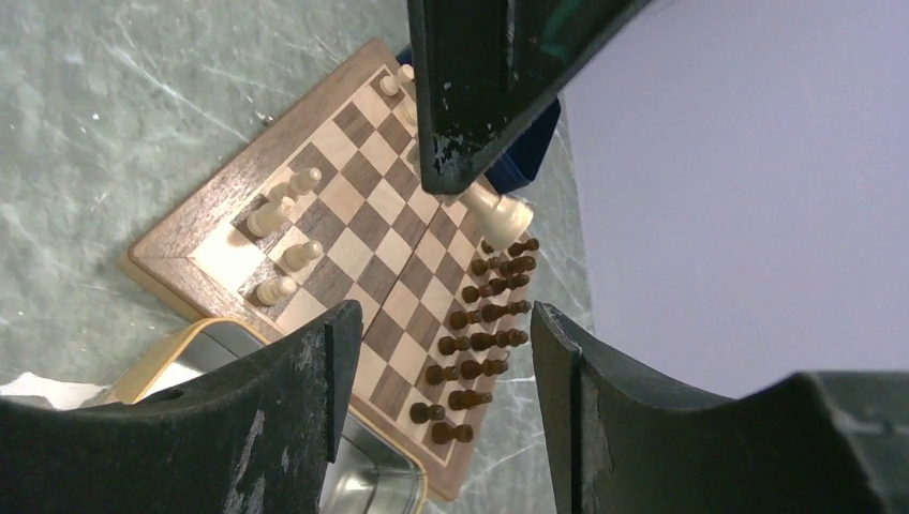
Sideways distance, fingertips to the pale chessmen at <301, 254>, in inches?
left 3.9 in
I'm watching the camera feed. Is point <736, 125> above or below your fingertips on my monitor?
above
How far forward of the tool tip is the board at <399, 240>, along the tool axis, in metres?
0.173 m
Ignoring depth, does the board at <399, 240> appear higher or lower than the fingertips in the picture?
higher
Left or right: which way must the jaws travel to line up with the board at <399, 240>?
left
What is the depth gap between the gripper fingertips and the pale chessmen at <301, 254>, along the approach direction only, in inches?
4.3 in
